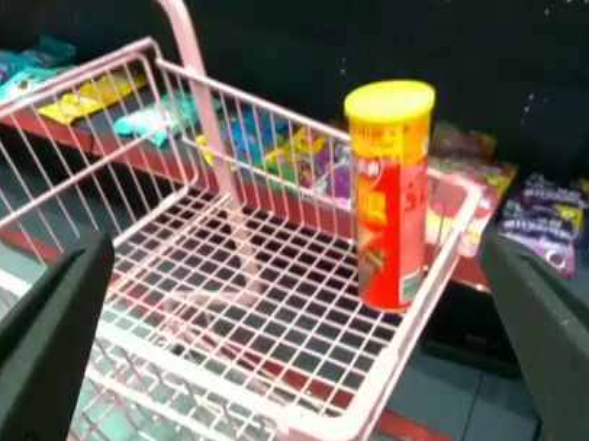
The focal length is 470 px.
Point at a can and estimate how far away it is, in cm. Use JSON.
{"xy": [392, 196], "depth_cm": 40.2}
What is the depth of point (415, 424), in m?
0.933
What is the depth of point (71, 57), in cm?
119.4
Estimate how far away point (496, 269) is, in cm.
11.9
